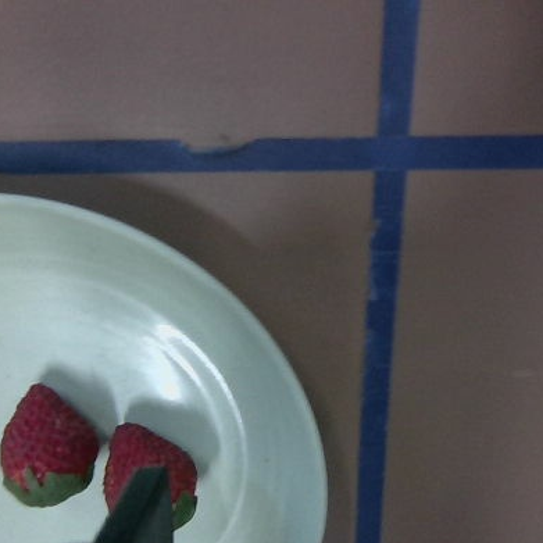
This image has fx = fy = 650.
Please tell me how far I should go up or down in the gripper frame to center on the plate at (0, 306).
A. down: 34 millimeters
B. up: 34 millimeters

B. up: 34 millimeters

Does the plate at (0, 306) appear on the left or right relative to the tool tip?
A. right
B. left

B. left

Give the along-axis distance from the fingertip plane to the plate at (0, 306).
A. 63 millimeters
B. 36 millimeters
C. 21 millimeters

A. 63 millimeters

